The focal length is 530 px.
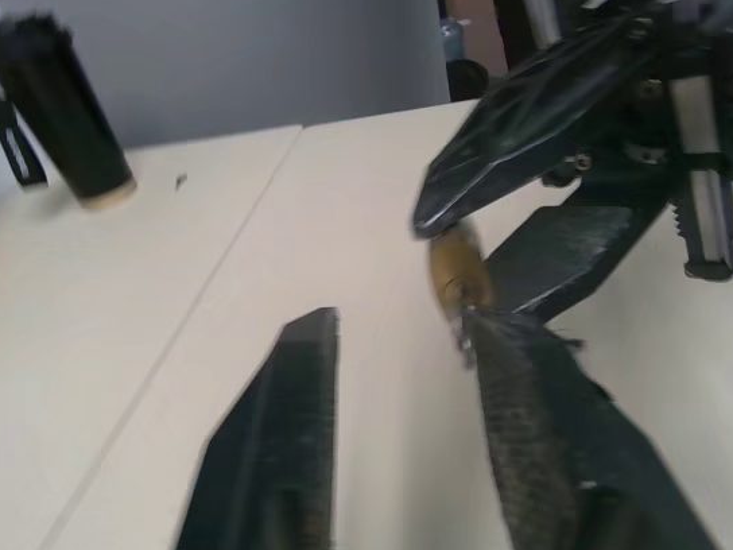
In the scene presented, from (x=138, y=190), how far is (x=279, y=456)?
0.643 meters

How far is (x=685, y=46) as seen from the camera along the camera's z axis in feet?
0.376

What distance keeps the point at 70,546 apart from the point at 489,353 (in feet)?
0.906

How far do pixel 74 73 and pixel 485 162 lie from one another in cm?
62.6

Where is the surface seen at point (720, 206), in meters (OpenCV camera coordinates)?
(0.088, -0.017, 0.131)

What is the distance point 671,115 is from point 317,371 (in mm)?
106

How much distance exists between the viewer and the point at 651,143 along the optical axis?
131 millimetres

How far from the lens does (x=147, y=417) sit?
316 mm

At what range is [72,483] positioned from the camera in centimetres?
29.6

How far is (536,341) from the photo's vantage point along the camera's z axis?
0.254 feet

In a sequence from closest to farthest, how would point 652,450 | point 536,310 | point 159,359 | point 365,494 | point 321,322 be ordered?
point 652,450 < point 321,322 < point 536,310 < point 365,494 < point 159,359

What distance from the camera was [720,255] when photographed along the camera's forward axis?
0.462ft

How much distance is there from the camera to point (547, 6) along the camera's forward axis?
0.435 ft

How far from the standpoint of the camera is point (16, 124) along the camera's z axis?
1.957 feet

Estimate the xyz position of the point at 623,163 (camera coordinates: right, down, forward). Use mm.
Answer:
(66, -29, 137)

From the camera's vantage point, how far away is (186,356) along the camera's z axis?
35.2 cm

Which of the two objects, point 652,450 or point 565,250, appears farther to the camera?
point 565,250

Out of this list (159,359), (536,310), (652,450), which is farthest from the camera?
(159,359)

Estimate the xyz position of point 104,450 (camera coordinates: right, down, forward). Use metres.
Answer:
(-0.153, 0.103, 0.306)

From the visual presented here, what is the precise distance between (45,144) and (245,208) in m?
0.277

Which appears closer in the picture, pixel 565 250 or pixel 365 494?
pixel 565 250

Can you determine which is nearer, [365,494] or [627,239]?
[627,239]

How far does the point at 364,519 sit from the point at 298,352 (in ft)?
0.585
